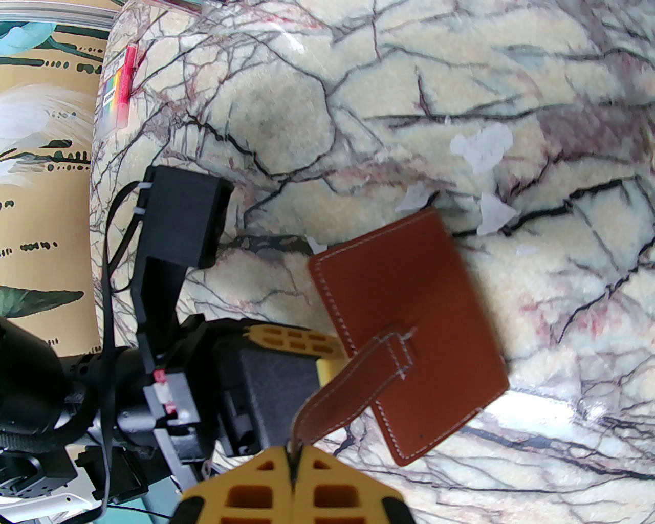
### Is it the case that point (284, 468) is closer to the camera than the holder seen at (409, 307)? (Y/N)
Y

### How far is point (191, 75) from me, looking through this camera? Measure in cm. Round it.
30

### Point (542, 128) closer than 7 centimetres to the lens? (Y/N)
N

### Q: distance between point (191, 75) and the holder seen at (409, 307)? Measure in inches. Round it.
12

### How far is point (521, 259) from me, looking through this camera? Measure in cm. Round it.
15

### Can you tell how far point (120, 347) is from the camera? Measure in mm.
164

